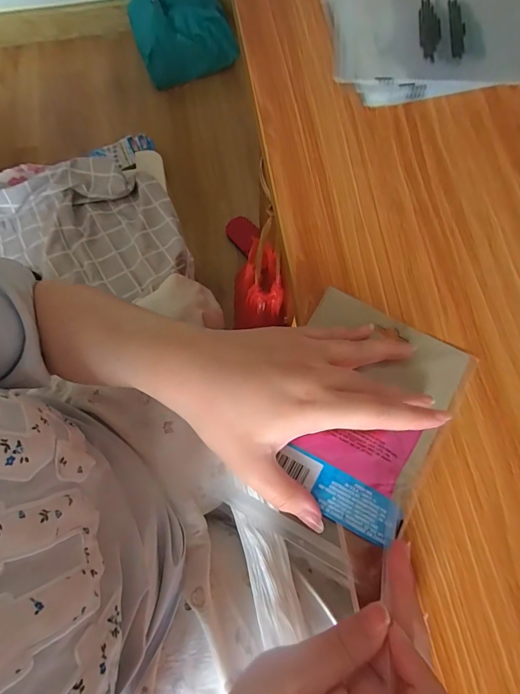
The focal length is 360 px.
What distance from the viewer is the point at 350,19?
363 millimetres

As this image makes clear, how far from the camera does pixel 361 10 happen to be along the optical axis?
365 mm

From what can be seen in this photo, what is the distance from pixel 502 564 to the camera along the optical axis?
0.225 m

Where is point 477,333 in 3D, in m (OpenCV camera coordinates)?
(0.164, -0.008, 0.276)

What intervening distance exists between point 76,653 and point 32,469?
0.395 feet

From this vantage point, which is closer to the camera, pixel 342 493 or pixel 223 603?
pixel 342 493

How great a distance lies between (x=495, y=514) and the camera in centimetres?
23.4

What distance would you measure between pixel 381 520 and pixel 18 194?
78.4cm

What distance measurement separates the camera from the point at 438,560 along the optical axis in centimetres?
22.4

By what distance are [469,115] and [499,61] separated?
0.060 metres

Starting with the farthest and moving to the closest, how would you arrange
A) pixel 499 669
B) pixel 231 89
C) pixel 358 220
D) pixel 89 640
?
1. pixel 231 89
2. pixel 358 220
3. pixel 89 640
4. pixel 499 669

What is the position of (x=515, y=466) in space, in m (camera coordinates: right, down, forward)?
(0.177, 0.085, 0.247)

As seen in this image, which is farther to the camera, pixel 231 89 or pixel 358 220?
pixel 231 89

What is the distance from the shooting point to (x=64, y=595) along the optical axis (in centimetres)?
22.6

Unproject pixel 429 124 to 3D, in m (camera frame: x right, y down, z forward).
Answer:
(0.148, -0.191, 0.335)

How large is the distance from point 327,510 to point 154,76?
5.757 feet

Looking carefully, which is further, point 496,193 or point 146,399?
point 146,399

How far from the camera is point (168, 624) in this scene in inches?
14.70

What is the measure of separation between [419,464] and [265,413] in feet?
0.392

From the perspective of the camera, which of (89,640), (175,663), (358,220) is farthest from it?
(175,663)

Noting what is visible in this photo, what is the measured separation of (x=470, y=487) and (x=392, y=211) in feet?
0.719

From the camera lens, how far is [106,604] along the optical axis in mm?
264

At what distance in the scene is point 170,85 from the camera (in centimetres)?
146.9
